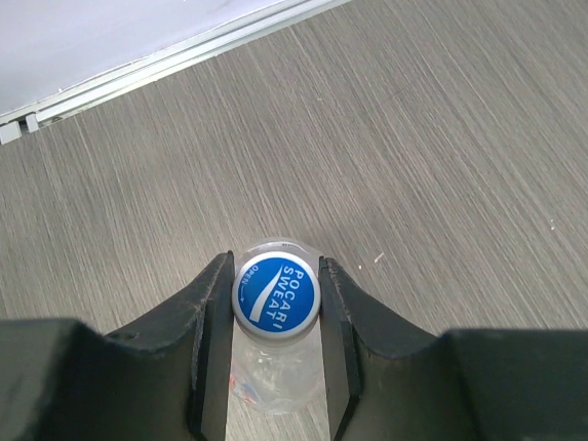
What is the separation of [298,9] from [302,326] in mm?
372

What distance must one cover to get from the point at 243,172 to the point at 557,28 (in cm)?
32.6

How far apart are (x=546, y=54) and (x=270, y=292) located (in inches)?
15.14

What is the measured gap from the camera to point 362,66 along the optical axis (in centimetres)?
37.6

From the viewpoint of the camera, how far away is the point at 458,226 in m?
0.33

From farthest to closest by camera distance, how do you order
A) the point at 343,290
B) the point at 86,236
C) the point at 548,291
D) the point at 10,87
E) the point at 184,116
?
the point at 10,87, the point at 184,116, the point at 86,236, the point at 548,291, the point at 343,290

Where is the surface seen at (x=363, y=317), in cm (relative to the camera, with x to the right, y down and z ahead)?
(1.5, 2.1, 8.9)

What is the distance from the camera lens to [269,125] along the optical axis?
36.3 centimetres

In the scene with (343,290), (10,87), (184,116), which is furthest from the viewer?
(10,87)

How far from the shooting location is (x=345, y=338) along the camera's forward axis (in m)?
0.09

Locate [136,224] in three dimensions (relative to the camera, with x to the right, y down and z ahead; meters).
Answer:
(-0.135, 0.003, 0.344)

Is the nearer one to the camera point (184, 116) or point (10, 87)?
point (184, 116)

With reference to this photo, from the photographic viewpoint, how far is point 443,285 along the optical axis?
319mm

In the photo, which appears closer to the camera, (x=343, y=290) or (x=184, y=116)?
(x=343, y=290)

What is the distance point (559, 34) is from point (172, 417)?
0.46 meters

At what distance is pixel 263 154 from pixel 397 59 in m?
0.16

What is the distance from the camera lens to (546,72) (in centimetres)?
36.6

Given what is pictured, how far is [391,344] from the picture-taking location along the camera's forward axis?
7.0 centimetres

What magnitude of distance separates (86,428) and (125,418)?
0.036ft

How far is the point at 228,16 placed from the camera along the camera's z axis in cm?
42.9

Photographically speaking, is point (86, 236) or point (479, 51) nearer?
point (86, 236)

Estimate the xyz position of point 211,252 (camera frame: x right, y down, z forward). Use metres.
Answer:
(-0.068, 0.027, 0.334)

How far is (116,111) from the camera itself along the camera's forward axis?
37.4 centimetres
